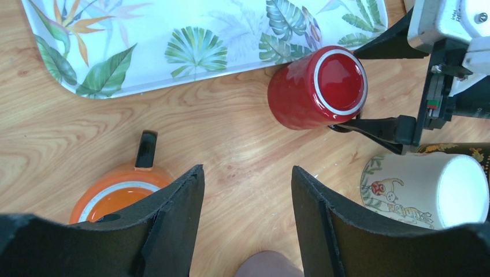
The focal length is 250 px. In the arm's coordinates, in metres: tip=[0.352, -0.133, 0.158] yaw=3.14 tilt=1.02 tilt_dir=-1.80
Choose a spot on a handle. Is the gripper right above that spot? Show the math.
Handle: at (145, 156)
Going straight down, the gripper lands at: (202, 166)
Error right in the image: about -0.059 m
Error up in the image: about 0.009 m
Image right, in the arm's axes = (cos(yaw), sin(yaw)) = (cos(3.14), sin(3.14)) = (-1.000, 0.002)
Image up, in the arm's axes = (-sin(yaw), cos(yaw)) = (-0.002, -1.000)
Move = error right * image right + error up * image up = -0.059 * (-1.000, 0.002) + 0.009 * (-0.002, -1.000) = (0.059, -0.009) m
Target = tip + move = (0.352, -0.133) + (0.059, -0.009) = (0.411, -0.142) m
Distance to move = sqrt(0.059^2 + (-0.009)^2) = 0.060 m
Lined up (within 0.02 m)? 0.060 >= 0.02, so no
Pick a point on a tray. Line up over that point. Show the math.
Tray: at (125, 47)
Going straight down, the gripper lands at: (202, 166)
Error right in the image: about -0.086 m
Error up in the image: about 0.122 m
Image right, in the arm's axes = (cos(yaw), sin(yaw)) = (cos(3.14), sin(3.14)) = (-1.000, 0.002)
Image up, in the arm's axes = (-sin(yaw), cos(yaw)) = (-0.002, -1.000)
Move = error right * image right + error up * image up = -0.086 * (-1.000, 0.002) + 0.122 * (-0.002, -1.000) = (0.086, -0.122) m
Target = tip + move = (0.352, -0.133) + (0.086, -0.122) = (0.438, -0.255) m
Distance to move = sqrt(0.086^2 + (-0.122)^2) = 0.149 m
Lined up before the move (within 0.02 m)? 0.149 >= 0.02, so no
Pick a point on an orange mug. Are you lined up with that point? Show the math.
Orange mug: at (132, 182)
Going straight down, the gripper lands at: (202, 166)
Error right in the image: about -0.067 m
Error up in the image: about -0.011 m
Image right, in the arm's axes = (cos(yaw), sin(yaw)) = (cos(3.14), sin(3.14)) = (-1.000, 0.002)
Image up, in the arm's axes = (-sin(yaw), cos(yaw)) = (-0.002, -1.000)
Move = error right * image right + error up * image up = -0.067 * (-1.000, 0.002) + (-0.011) * (-0.002, -1.000) = (0.067, 0.011) m
Target = tip + move = (0.352, -0.133) + (0.067, 0.011) = (0.419, -0.122) m
Distance to move = sqrt(0.067^2 + 0.011^2) = 0.068 m
Lined up (within 0.02 m)? 0.068 >= 0.02, so no
